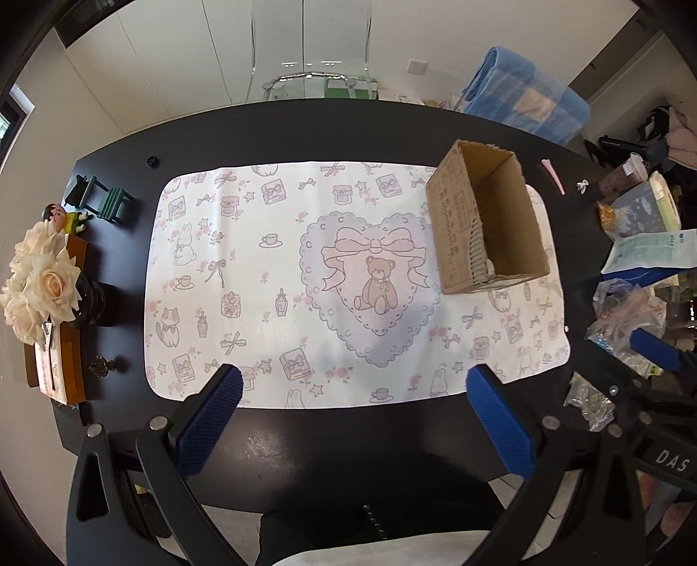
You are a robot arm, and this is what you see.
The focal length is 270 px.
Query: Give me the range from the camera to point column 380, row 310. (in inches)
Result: 15.6 inches
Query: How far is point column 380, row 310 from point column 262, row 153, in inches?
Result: 13.2 inches
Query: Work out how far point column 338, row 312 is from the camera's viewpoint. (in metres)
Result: 0.388 metres
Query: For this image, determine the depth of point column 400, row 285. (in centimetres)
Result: 40.4 centimetres
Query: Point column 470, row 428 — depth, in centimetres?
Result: 38.4 centimetres
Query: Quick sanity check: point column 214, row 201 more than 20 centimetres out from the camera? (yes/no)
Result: Yes
